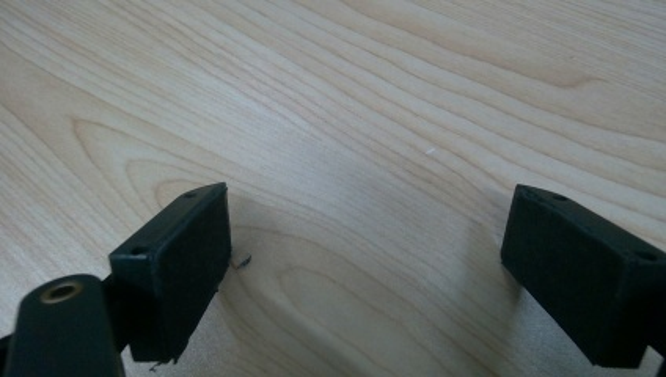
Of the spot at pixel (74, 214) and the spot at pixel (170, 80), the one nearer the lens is the spot at pixel (74, 214).
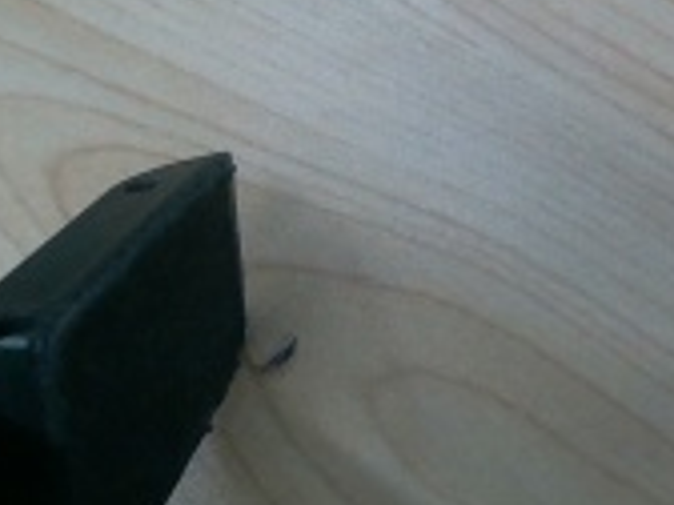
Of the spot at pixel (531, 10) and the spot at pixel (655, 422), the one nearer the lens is the spot at pixel (655, 422).
